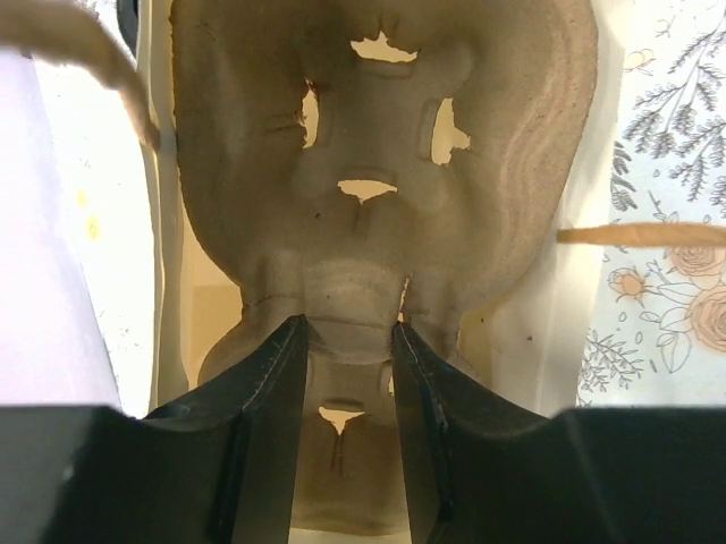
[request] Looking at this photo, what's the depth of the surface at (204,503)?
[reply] Along the camera's viewing axis, the surface at (204,503) is 5.6 centimeters out.
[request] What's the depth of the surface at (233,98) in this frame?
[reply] Along the camera's viewing axis, the surface at (233,98) is 11.9 centimeters out.
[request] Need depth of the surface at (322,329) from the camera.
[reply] From the lens, the surface at (322,329) is about 14.1 centimeters away.
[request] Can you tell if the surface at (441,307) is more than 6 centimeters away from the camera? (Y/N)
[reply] Y
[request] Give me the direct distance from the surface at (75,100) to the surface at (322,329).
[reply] The vector from the surface at (75,100) to the surface at (322,329) has a length of 55.1 centimeters.
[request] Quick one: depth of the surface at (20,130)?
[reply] From the lens, the surface at (20,130) is about 55.4 centimeters away.
